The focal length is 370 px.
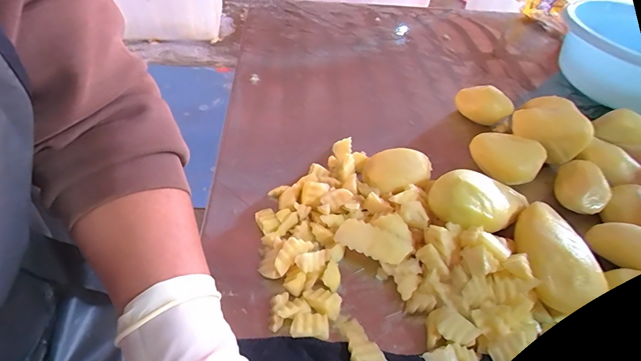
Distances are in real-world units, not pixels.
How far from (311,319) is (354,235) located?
0.087 m

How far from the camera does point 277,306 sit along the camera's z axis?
30.6 cm

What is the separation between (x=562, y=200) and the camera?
1.334ft

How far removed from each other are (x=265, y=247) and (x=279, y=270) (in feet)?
0.118

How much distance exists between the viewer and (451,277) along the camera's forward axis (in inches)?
12.66

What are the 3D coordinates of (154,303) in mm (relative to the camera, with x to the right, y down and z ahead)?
(-89, 66, 197)

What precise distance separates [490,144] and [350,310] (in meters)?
0.257

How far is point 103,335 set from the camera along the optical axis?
28.4 cm

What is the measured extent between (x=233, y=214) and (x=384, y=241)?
158mm

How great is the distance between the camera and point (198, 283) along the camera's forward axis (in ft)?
0.721

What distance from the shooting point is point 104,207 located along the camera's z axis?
0.221 m

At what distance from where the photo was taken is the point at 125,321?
0.196 m

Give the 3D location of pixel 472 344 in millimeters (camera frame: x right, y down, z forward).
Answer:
(121, 131, 291)

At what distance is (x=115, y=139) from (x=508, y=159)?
1.270ft

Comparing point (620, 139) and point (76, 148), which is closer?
point (76, 148)

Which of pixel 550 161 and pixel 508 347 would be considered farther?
pixel 550 161

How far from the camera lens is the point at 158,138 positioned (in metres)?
0.247

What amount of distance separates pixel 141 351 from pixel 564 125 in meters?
0.471

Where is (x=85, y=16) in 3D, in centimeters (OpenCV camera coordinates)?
(-12.6, -8.8, 19.6)

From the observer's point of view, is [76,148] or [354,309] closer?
[76,148]

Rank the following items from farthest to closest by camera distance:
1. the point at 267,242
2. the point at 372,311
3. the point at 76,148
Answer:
the point at 267,242 > the point at 372,311 > the point at 76,148

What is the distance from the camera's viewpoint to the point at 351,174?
1.324 feet

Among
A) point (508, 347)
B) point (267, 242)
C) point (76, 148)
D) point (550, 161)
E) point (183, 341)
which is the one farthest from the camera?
point (550, 161)
